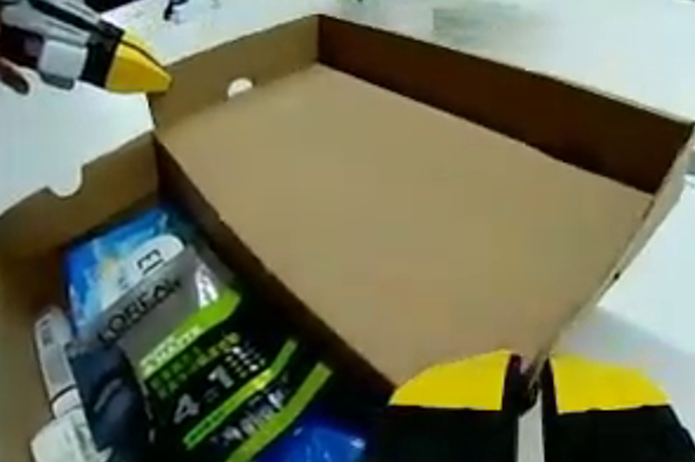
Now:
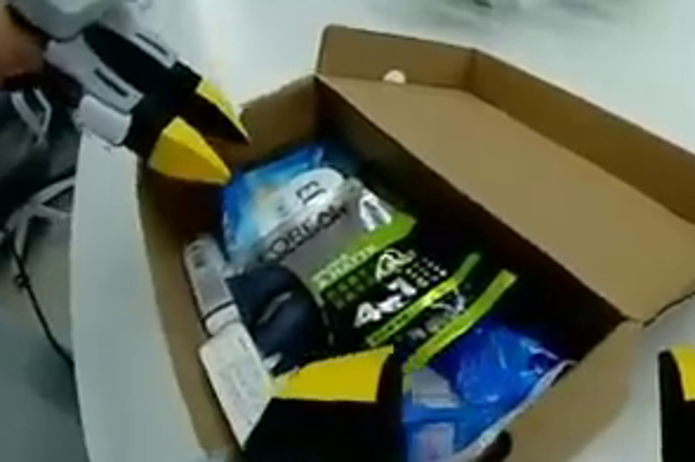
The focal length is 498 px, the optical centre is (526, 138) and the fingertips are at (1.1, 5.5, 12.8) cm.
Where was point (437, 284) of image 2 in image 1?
[255, 375]
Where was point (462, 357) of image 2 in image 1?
[286, 458]
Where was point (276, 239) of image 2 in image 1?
[114, 315]
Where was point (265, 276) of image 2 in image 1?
[102, 358]
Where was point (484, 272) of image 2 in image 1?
[300, 363]
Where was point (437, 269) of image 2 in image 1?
[256, 358]
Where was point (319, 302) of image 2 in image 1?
[144, 392]
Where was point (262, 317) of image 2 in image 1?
[96, 404]
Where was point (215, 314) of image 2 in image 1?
[61, 398]
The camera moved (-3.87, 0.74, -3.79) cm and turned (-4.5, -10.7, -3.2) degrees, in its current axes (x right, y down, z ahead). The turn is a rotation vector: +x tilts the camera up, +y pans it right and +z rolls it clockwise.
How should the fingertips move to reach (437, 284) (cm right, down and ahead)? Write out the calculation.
Match in image 1: (255, 375)
Lens distortion: too large to triangulate
Depth ≈ 22.2 cm
Right of the camera ≈ -4.2 cm
Down from the camera ≈ 6.8 cm
From the fingertips = (right, down, depth) - fingertips = (-4.2, 6.8, 22.2) - (1.1, 5.5, 12.8) = (-5.3, 1.3, 9.4) cm
Is that point where the fingertips would close? no
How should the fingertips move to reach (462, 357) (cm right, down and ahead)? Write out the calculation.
Match in image 1: (286, 458)
Lens distortion: too large to triangulate
Depth ≈ 19.5 cm
Right of the camera ≈ -2.7 cm
Down from the camera ≈ 9.3 cm
From the fingertips = (right, down, depth) - fingertips = (-2.7, 9.3, 19.5) - (1.1, 5.5, 12.8) = (-3.8, 3.8, 6.7) cm
Is that point where the fingertips would close? no
